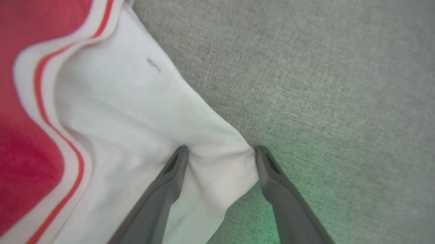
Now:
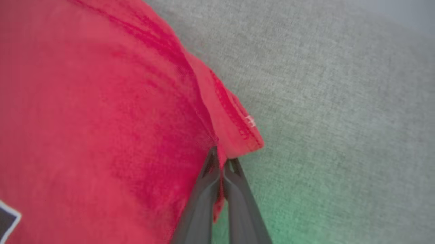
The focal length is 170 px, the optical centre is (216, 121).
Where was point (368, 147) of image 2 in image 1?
[356, 16]
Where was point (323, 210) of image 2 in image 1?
[305, 79]
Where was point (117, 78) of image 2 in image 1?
out of view
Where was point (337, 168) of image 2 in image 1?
[321, 34]
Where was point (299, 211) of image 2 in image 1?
[277, 77]
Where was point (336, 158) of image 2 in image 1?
[320, 23]
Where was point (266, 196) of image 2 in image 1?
[238, 56]
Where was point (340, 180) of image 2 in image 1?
[325, 47]
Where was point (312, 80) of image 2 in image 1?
out of view
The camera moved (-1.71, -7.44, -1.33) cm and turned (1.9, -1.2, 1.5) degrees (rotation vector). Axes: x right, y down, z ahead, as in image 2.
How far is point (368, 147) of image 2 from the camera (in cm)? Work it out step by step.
Same point in image 1: (356, 16)
Lens distortion: too large to triangulate
Depth by eye ~ 10.5 cm
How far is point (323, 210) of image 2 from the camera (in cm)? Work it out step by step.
Same point in image 1: (305, 79)
Lens distortion: small
Without the rotation = (305, 79) rotated by (-1.9, 1.2, -1.5) degrees = (308, 82)
Disparity in y = 82 - 210 = -128 px
Pixels from centre = 82 - 121 = -39 px
Depth = (focal length * move down - pixels from centre * move ahead) / disparity = (170 * (-7.44) - (-39) * (-1.33)) / (-128) = (-1264.8 - 51.87) / (-128) = -1316.67 / (-128) = 10.3 cm
